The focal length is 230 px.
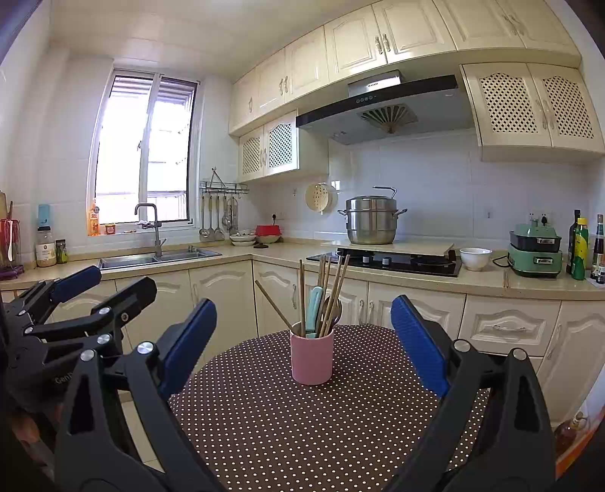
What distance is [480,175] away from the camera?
988mm

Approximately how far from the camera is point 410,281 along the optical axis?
0.783m

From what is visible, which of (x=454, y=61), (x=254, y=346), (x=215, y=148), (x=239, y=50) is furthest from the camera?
(x=215, y=148)

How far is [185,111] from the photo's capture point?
1.666 m

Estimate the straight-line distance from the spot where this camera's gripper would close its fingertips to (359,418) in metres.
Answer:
0.305

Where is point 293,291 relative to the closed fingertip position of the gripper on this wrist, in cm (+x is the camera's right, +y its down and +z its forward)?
(-5.6, 27.4, 109.5)

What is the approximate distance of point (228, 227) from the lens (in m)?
1.927

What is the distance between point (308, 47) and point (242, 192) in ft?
4.421

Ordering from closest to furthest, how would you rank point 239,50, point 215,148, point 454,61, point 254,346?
point 254,346
point 454,61
point 239,50
point 215,148

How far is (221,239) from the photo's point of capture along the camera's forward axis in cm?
187.9

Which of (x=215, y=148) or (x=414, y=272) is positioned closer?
(x=414, y=272)

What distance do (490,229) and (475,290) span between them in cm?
60.9

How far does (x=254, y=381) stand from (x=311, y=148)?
4.870 ft

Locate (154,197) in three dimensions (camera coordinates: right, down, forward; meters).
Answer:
(-1.174, -0.289, 1.554)

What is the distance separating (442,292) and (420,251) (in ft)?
0.796

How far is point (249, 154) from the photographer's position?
187.2 cm

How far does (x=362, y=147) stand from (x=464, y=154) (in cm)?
70.2

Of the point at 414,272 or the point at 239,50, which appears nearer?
the point at 414,272

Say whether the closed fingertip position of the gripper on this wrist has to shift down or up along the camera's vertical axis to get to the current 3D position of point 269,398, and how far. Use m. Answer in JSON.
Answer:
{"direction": "down", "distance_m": 0.253}

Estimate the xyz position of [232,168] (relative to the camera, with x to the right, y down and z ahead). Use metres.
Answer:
(-0.629, -0.577, 1.949)

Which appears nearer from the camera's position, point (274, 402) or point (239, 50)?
point (274, 402)

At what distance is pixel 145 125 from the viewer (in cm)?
139.9

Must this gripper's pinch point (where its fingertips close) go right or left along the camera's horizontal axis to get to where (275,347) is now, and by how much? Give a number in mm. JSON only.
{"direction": "left", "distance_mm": 69}

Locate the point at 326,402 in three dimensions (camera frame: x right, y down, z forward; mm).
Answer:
(39, 288, 321)

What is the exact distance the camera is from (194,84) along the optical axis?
5.442ft

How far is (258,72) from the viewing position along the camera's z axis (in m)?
1.566

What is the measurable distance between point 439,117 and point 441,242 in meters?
0.704
